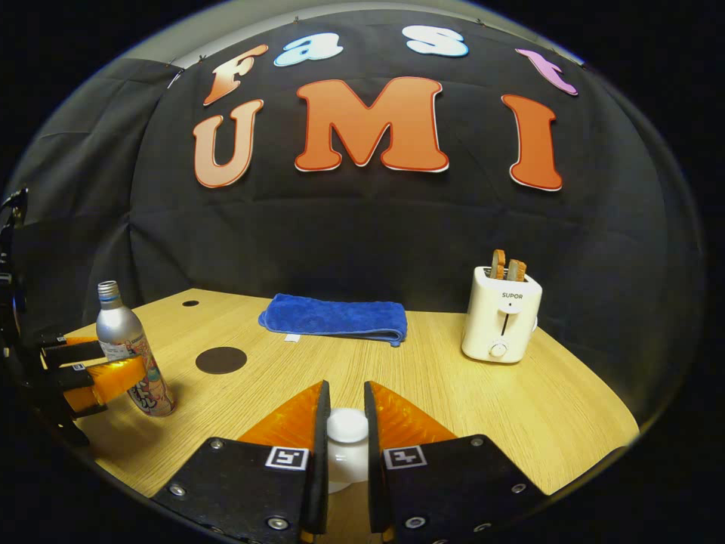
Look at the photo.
measured depth of the surface at <439, 179> ... 0.485 metres
the lid @ <347, 425> depth estimate ... 0.099 metres
the surface at <334, 182> z distance from camera ... 0.534 metres
estimated depth of the surface at <189, 230> ... 0.633 metres
